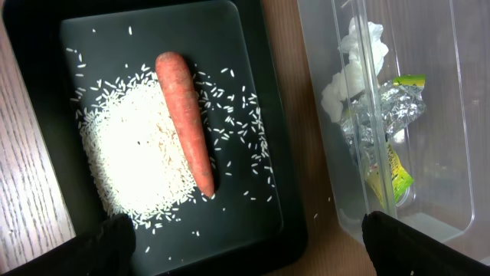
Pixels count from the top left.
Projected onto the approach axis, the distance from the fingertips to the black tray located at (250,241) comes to 12.0 centimetres.
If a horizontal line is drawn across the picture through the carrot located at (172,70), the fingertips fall below it.
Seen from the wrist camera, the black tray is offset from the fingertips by 0.5 centimetres to the right.
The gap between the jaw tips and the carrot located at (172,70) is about 16.5 centimetres.
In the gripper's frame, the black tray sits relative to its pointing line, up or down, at 14.4 centimetres down.
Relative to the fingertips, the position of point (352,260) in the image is lower.
